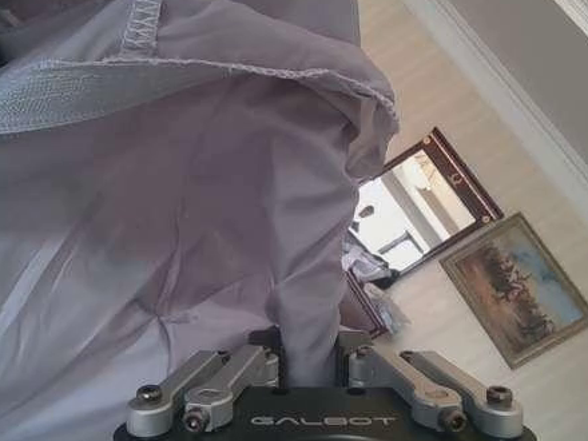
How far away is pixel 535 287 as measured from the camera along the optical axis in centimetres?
336.8

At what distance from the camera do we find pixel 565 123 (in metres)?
3.340

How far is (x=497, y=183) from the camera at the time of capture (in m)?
3.543

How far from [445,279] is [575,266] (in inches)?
31.72

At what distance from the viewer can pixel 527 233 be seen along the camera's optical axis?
11.285ft

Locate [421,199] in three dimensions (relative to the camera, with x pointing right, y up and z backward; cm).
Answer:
(86.4, 14.1, -357.6)

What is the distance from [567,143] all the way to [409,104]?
106.1cm

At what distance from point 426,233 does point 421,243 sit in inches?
3.18

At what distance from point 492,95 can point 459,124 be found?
0.311 meters

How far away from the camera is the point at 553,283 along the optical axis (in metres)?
3.353

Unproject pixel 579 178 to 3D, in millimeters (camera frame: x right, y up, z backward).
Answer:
(1868, 277, -3456)

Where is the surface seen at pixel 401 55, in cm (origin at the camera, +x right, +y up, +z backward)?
(78.4, 120.8, -383.8)

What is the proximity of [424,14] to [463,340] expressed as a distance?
2.350 meters

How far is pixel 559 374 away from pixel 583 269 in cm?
68.2

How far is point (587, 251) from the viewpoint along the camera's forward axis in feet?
11.037

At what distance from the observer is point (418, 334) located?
3454 millimetres

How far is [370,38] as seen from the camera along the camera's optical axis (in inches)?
148.41

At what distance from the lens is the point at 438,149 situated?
11.777 ft
